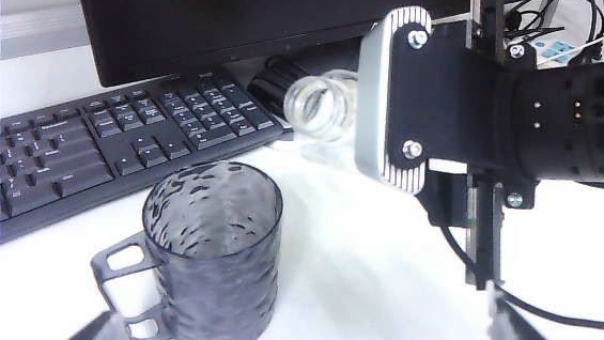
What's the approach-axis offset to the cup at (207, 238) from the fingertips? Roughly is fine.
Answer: ~0.20 m.
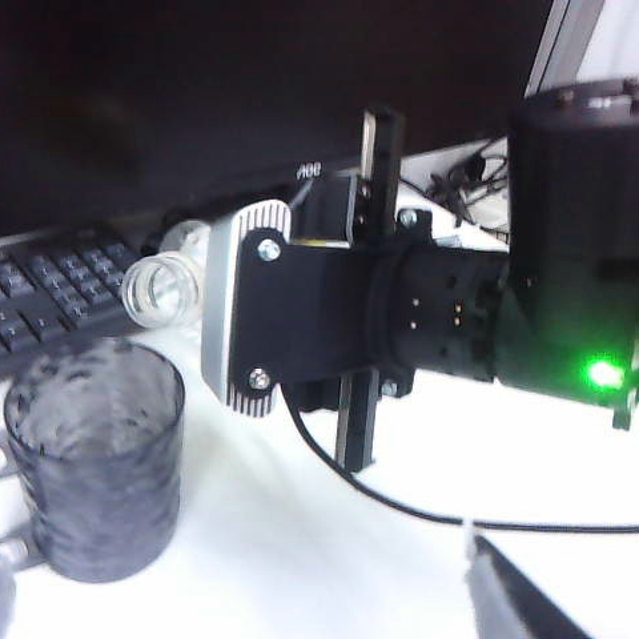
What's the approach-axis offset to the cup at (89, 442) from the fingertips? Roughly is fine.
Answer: ~0.20 m.
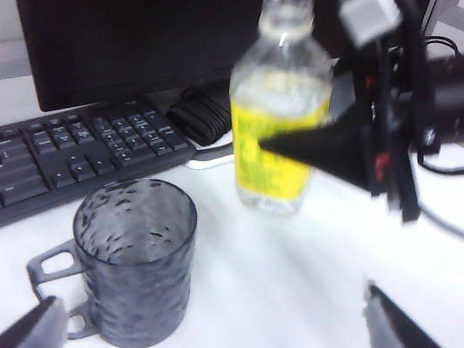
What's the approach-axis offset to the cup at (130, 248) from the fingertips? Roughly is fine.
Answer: ~0.18 m.
